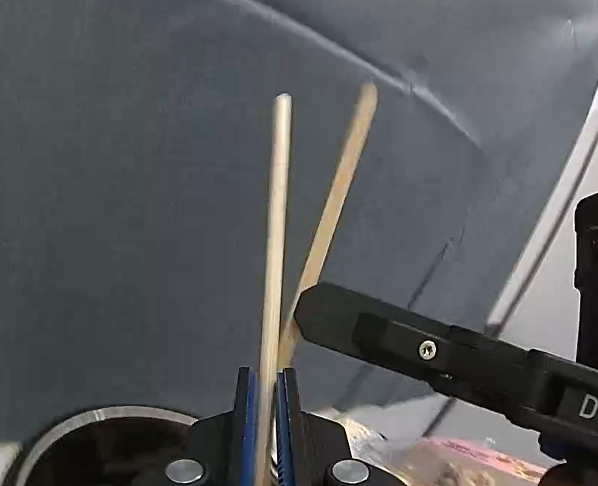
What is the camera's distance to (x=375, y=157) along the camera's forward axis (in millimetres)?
304

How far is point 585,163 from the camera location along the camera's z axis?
0.589m

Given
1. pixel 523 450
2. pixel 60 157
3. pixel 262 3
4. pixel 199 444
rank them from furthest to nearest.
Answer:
pixel 523 450, pixel 262 3, pixel 60 157, pixel 199 444

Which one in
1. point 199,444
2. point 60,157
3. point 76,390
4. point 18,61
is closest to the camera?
point 199,444

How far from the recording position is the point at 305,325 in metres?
0.135

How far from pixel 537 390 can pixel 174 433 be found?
125mm

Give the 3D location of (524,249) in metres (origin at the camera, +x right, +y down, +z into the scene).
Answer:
(0.310, 0.005, 0.572)

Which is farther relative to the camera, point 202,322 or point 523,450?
point 523,450

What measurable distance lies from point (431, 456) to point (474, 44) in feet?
1.189

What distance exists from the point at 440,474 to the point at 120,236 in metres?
0.358

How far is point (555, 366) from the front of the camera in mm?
96

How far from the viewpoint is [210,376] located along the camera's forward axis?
318 millimetres

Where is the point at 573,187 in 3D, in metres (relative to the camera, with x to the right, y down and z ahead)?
(0.421, -0.089, 0.601)

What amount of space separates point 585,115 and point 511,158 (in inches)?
8.39

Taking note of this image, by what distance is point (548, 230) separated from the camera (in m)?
0.614

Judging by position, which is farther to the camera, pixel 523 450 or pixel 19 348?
pixel 523 450

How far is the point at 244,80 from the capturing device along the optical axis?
8.74 inches

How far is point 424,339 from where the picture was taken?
126 mm

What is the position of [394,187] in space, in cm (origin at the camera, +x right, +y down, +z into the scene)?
(7.1, -4.1, 33.2)

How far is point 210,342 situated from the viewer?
0.300 metres

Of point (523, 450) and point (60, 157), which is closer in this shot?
point (60, 157)

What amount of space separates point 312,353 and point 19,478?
30.1 cm

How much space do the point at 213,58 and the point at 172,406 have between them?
0.241m
